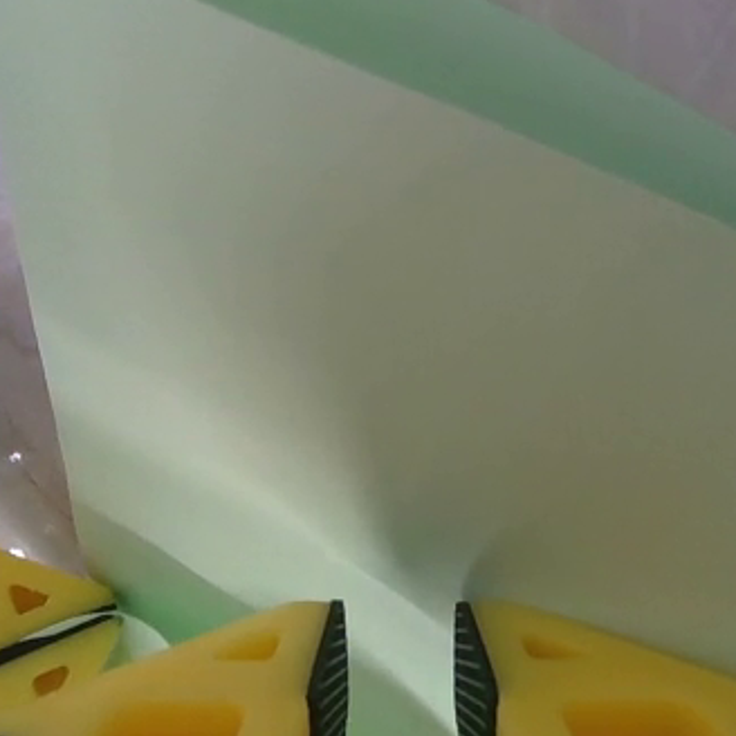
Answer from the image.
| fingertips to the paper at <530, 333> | 4.4 cm |
